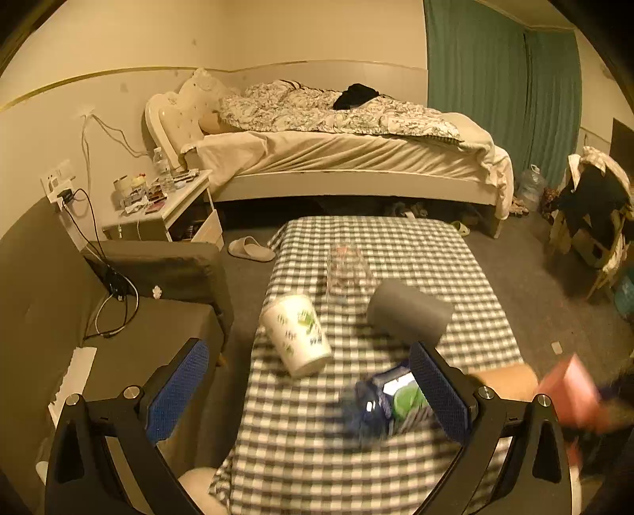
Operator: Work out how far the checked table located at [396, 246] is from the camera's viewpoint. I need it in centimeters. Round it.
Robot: It's roughly 46 cm from the lens.
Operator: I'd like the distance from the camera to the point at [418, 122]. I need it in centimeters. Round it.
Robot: Depth: 100 cm.
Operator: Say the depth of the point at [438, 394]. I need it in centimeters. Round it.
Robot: 8 cm.
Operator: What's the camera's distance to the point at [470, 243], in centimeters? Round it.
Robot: That's 129 cm.
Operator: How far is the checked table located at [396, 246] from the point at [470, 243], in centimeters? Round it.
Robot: Looks like 120 cm.
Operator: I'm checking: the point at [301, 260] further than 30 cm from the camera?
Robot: yes
